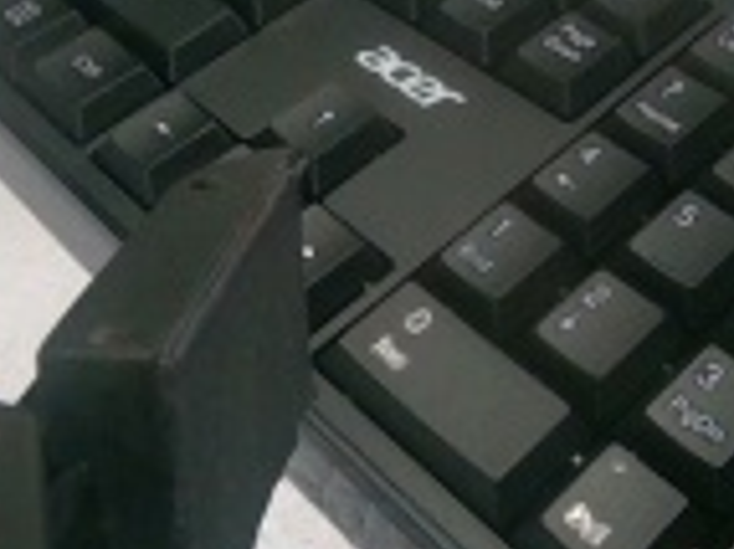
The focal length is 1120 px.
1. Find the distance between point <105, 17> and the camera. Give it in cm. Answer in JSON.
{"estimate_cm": 21.5}
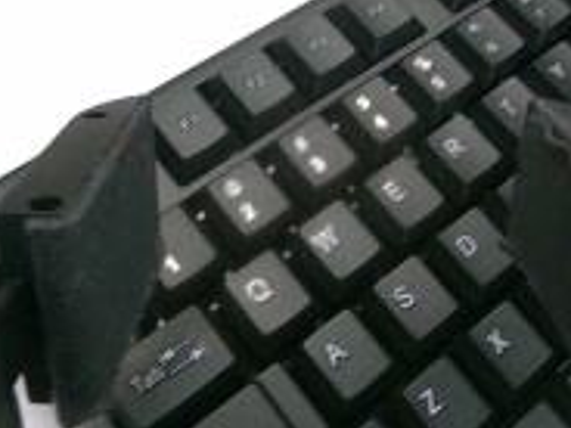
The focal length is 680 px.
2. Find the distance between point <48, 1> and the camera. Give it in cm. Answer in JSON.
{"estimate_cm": 18.3}
